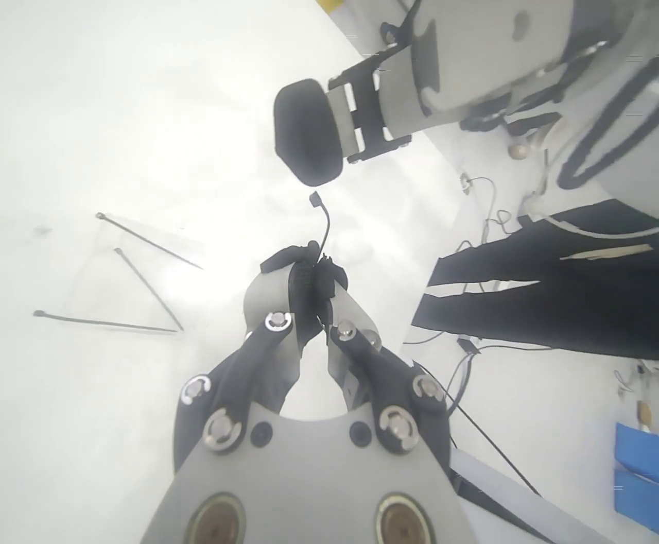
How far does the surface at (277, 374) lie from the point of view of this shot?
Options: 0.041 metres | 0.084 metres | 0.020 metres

0.084 metres

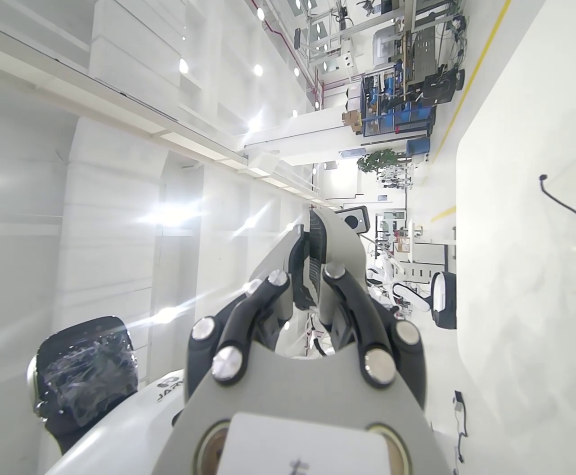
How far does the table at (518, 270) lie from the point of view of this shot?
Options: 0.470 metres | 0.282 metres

0.282 metres

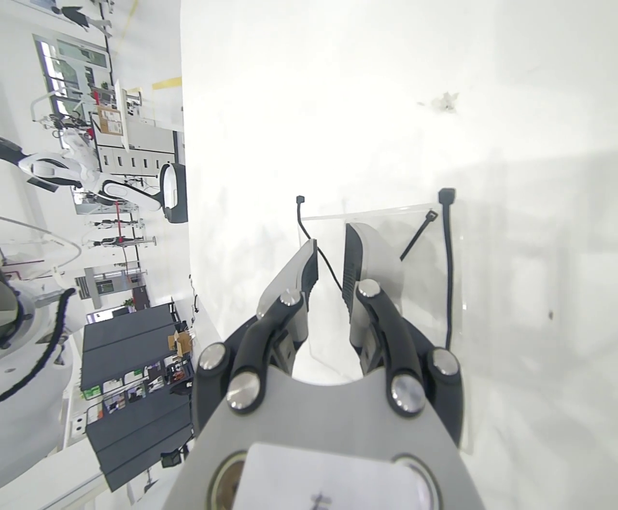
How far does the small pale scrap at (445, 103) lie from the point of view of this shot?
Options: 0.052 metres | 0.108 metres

0.108 metres

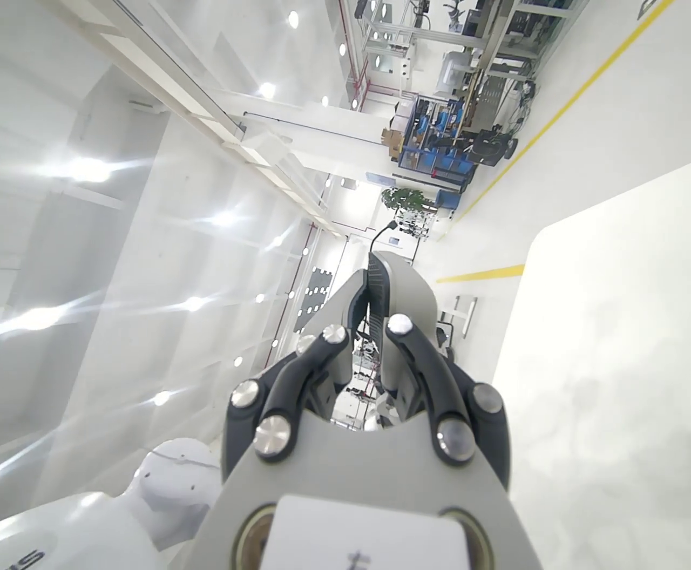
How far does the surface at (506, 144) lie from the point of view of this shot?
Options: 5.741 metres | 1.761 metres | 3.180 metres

3.180 metres

